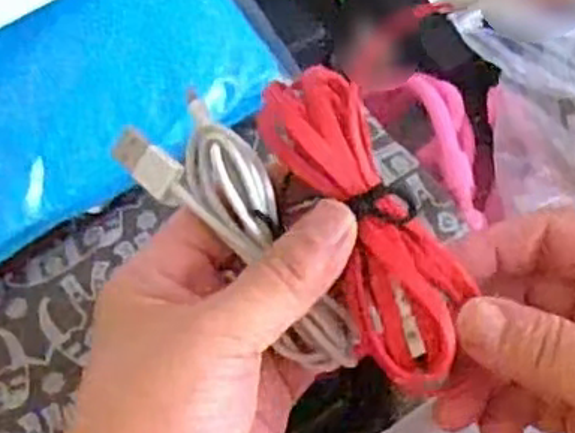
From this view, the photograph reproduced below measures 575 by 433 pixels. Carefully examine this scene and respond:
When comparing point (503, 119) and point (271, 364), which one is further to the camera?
point (503, 119)

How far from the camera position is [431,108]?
18.35 inches

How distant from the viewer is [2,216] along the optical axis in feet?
1.393

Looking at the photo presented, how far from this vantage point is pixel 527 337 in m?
0.260

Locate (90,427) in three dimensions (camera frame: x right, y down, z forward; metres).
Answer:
(-0.052, 0.056, 0.252)

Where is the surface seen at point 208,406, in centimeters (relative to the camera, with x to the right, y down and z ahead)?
(-2.1, 5.1, 25.4)

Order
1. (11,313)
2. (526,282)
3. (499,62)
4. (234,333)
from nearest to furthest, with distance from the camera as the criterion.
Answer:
(234,333) < (526,282) < (11,313) < (499,62)

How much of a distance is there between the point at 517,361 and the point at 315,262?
0.064 m

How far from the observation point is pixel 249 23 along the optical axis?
46.4 cm

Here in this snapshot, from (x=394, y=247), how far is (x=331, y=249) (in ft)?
0.064

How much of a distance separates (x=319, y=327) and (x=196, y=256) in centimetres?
4.4

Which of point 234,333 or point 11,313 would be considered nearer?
point 234,333

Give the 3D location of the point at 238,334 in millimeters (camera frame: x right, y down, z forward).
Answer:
(-13, 33, 261)

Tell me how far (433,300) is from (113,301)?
94mm

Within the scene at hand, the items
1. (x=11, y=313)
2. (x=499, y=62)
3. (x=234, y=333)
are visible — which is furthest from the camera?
(x=499, y=62)

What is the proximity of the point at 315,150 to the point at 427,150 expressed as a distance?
205 millimetres

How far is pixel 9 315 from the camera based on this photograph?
1.384 feet

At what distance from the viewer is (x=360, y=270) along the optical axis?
0.280 meters

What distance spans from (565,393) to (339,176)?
0.295 ft

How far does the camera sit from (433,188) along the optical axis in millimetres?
435

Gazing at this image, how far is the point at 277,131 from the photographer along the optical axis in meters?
0.276

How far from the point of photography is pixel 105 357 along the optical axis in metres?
0.263

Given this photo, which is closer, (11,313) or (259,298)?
(259,298)
